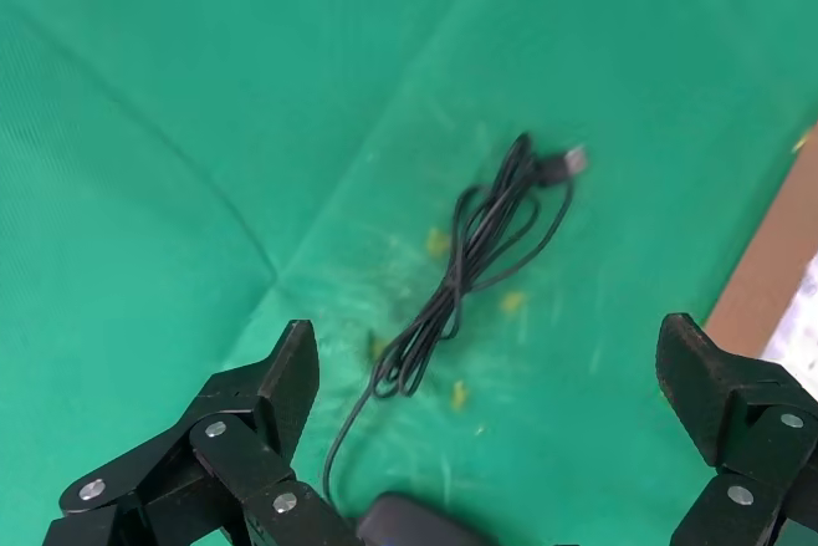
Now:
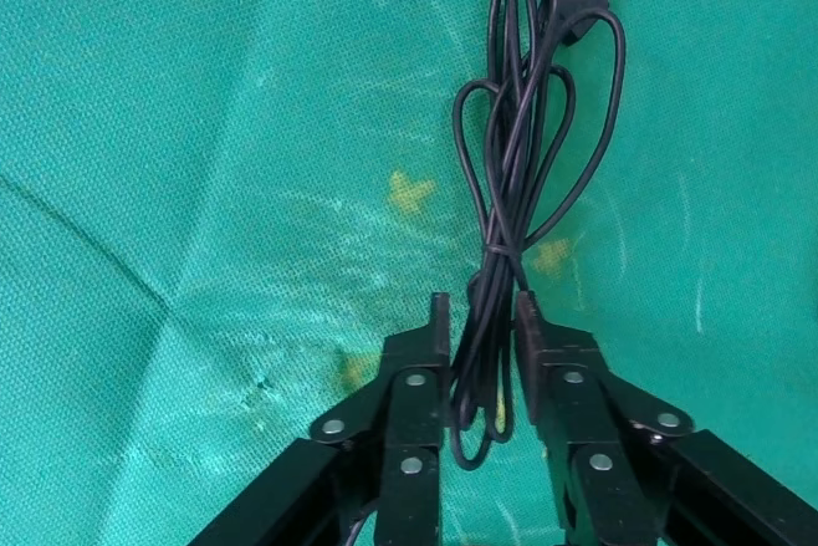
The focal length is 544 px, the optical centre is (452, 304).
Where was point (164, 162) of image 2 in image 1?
[302, 191]
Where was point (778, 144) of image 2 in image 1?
[665, 264]
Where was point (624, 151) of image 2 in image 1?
[570, 246]
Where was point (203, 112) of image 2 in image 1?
[332, 167]
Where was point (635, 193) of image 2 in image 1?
[572, 274]
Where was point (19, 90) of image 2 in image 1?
[235, 131]
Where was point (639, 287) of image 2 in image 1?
[562, 335]
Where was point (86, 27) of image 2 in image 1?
[282, 105]
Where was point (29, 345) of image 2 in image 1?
[190, 282]
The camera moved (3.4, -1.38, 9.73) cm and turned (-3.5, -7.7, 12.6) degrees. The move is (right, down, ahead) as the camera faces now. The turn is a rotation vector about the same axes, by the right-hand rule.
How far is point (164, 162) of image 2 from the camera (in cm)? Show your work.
Same point in image 1: (302, 191)
Lens distortion: small
Corrected for the turn = (302, 191) rotated by (3.5, 7.7, -12.6) degrees = (352, 187)
Disparity in x = 352 - 164 = 188 px
Pixels from centre = 352 - 452 = -100 px
Depth = (focal length * move right - pixels from centre * move ahead) / disparity = (544 * 3.4 - (-100) * 9.73) / 188 = (1849.6 - (-973)) / 188 = 2822.6 / 188 = 15.0 cm
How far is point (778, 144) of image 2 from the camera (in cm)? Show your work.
Same point in image 1: (665, 264)
Lens distortion: small
Corrected for the turn = (665, 264) rotated by (3.5, 7.7, -12.6) degrees = (737, 170)
Disparity in x = 737 - 778 = -41 px
Pixels from centre = 737 - 452 = 285 px
Depth = (focal length * move right - pixels from centre * move ahead) / disparity = (544 * 3.4 - 285 * 9.73) / (-41) = (1849.6 - 2773.05) / (-41) = -923.45 / (-41) = 22.5 cm
